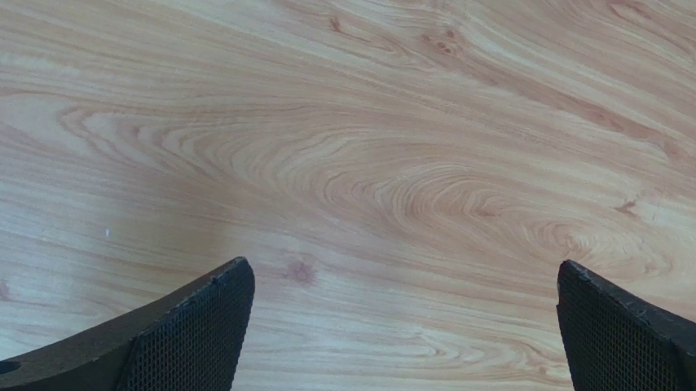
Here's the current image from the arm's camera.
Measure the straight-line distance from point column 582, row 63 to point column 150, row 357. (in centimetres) 37.5cm
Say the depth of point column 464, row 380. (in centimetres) 32.4cm
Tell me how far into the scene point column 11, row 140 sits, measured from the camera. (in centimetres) 24.6cm
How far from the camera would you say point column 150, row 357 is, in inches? 3.7in
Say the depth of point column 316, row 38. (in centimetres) 30.2cm
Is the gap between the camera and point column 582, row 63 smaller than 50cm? yes
